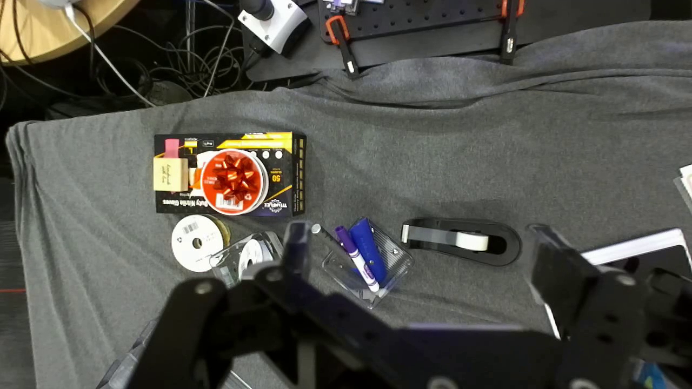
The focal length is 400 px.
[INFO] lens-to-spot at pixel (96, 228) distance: 0.747 m
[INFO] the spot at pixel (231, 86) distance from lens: 1.397 m
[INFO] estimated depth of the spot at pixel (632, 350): 0.082 m
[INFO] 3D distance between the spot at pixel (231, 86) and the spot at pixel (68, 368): 0.964 m
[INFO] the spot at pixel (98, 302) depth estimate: 0.754 m
